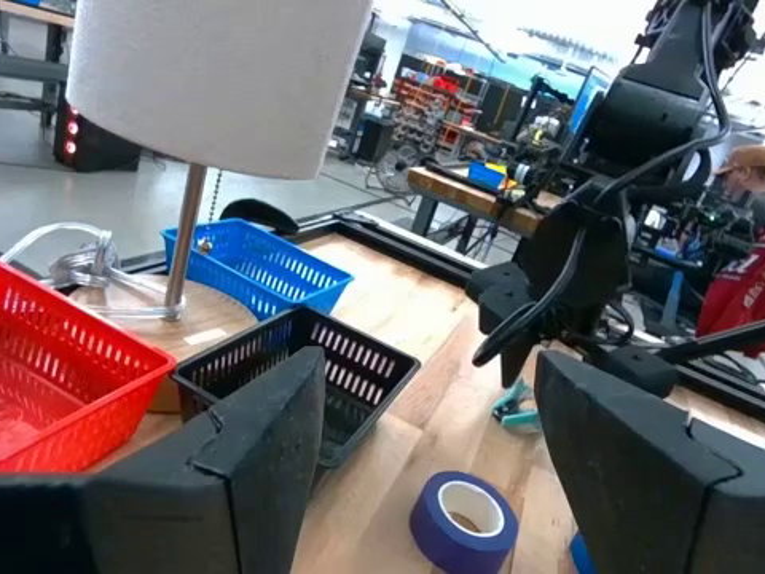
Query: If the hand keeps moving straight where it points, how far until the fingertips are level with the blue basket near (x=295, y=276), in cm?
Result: Depth-wise, along the approach, the blue basket near (x=295, y=276) lies in front of the fingers by 42 centimetres.
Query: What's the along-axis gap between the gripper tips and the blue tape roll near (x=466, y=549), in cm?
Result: The gripper's remaining advance to be level with the blue tape roll near (x=466, y=549) is 13 centimetres.
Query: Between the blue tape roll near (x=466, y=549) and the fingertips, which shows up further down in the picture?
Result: In the picture, the blue tape roll near (x=466, y=549) appears further down.
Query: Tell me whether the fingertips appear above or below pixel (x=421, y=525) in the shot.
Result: The fingertips appear above pixel (x=421, y=525) in the shot.
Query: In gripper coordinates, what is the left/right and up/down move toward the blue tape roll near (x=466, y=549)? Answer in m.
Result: To line the gripper up with the blue tape roll near (x=466, y=549) in its own frame, it should move 0.04 metres right and 0.19 metres down.
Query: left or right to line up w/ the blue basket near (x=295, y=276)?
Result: To grasp the blue basket near (x=295, y=276), the jaws have to slide left.
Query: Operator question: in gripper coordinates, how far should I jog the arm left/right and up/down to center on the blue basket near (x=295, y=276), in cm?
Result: In the gripper's frame, pointing the fingers straight at the blue basket near (x=295, y=276) calls for a shift of 11 centimetres left and 11 centimetres down.
